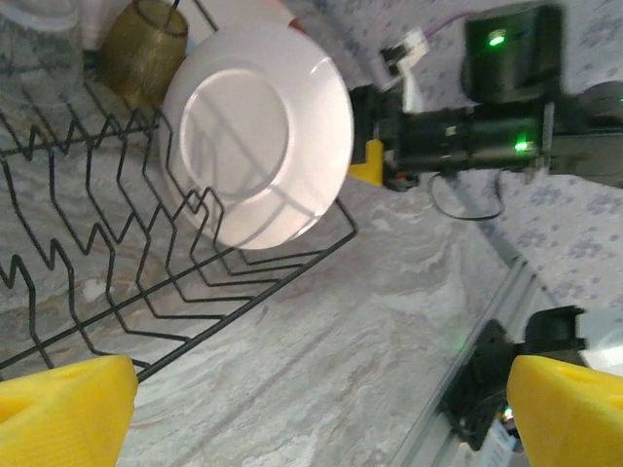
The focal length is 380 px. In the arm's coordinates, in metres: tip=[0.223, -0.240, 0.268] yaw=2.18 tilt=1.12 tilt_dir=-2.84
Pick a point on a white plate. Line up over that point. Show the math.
White plate: pixel (258, 111)
Where the gripper would land: (137, 446)
Gap right in the picture ≈ 0.014 m
Gap up in the picture ≈ 0.237 m
Picture right, in the arm's axes = (cos(yaw), sin(yaw)) = (cos(2.18), sin(2.18)) = (-0.572, 0.820)
Picture up, in the arm's axes = (-sin(yaw), cos(yaw)) = (-0.820, -0.572)
Move = gap right * picture right + gap up * picture up = 0.014 * (-0.572, 0.820) + 0.237 * (-0.820, -0.572) = (-0.202, -0.124) m
New position = tip + move = (0.223, -0.240) + (-0.202, -0.124) = (0.021, -0.364) m
Length of the move = sqrt((-0.202)^2 + (-0.124)^2) = 0.237 m
Lined up before moving (within 0.02 m)? 0.237 >= 0.02, so no
